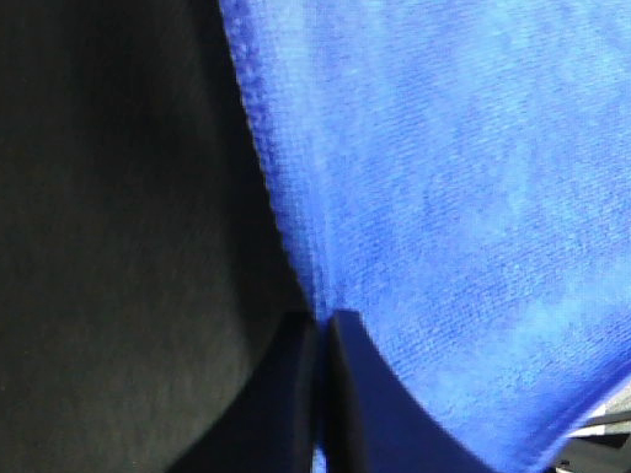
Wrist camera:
1. What distance separates the blue cloth seen at x=442, y=175 from the camera? Answer in a sentence.
Seen from the camera, the blue cloth seen at x=442, y=175 lies at a depth of 7.1 in.
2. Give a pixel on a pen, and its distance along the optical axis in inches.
I can't spot any pen.
